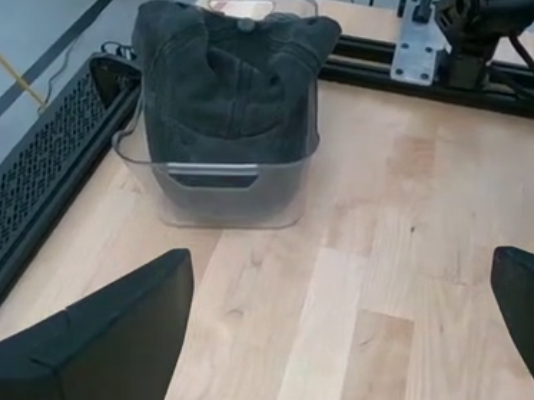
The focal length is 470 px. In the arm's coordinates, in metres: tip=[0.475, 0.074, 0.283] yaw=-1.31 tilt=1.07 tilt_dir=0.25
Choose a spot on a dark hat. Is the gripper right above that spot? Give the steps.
Dark hat: at (226, 69)
Spot straight below the gripper: below the image
Offset right in the image ≈ -0.070 m
Offset up in the image ≈ 0.293 m
Image right, in the arm's axes = (cos(yaw), sin(yaw)) = (cos(-1.31), sin(-1.31)) = (0.258, -0.966)
Image up, in the arm's axes = (-sin(yaw), cos(yaw)) = (0.966, 0.258)
Move = offset right × image right + offset up × image up = -0.070 × (0.258, -0.966) + 0.293 × (0.966, 0.258) = (0.265, 0.143) m
Goal = tip + move = (0.475, 0.074) + (0.265, 0.143) = (0.740, 0.217) m
Length of the move = √(0.265² + 0.143²) = 0.301 m
Lined up (within 0.02 m)? 0.301 ≥ 0.02, so no
